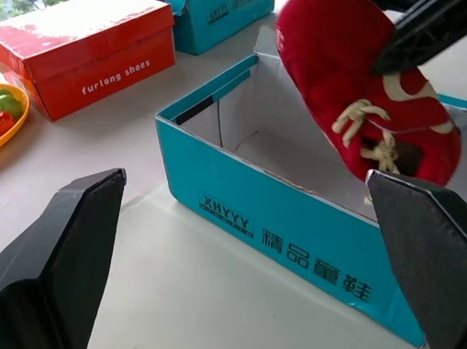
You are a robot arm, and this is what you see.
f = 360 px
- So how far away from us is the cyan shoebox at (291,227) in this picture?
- 23.2 cm
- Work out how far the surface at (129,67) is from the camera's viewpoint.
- 48.7 cm
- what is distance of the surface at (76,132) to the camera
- 43.5 cm
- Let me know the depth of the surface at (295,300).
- 25.1 cm
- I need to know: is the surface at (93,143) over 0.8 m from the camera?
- no
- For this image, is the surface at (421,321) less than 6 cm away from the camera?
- no
